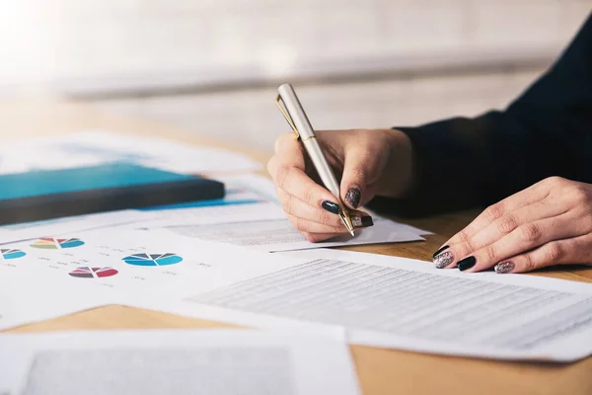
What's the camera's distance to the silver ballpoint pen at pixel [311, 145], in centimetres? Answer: about 92.4 cm
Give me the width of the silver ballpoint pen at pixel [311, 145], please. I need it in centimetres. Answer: about 1.0 cm
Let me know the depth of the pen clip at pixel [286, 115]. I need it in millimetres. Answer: about 950 mm
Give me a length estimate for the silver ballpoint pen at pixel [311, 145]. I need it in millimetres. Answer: about 130 mm
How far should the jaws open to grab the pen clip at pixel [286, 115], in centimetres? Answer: about 0.4 cm
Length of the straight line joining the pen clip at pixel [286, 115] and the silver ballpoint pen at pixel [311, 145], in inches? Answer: about 1.6 in
